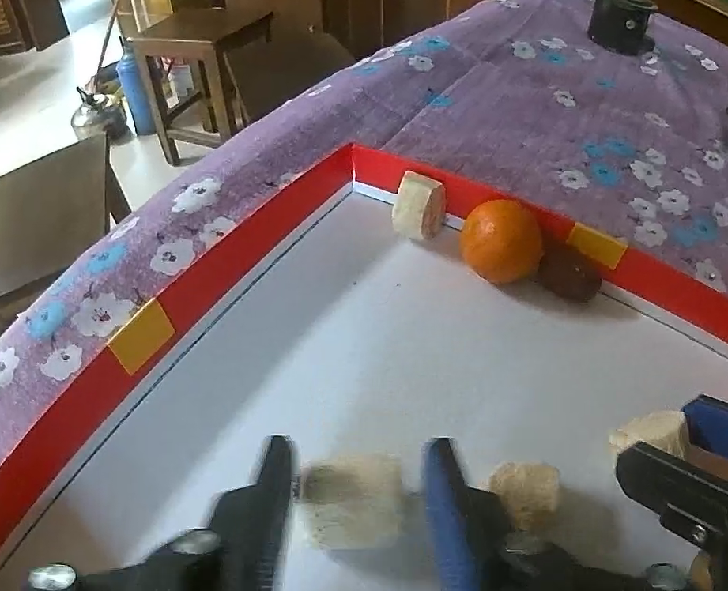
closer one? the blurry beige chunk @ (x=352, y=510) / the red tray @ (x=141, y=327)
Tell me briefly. The blurry beige chunk, by the look of it.
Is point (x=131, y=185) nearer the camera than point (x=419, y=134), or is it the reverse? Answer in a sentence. That's point (x=419, y=134).
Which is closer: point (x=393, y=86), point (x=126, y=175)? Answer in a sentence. The nearer one is point (x=393, y=86).
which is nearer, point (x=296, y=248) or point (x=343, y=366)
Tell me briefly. point (x=343, y=366)
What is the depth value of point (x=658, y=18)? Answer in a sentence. I'd say 49.9 centimetres.
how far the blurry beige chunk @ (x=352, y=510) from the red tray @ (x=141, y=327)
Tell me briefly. 9.9 centimetres or so.
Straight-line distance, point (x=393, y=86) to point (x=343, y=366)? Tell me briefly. 21.4 centimetres or so.
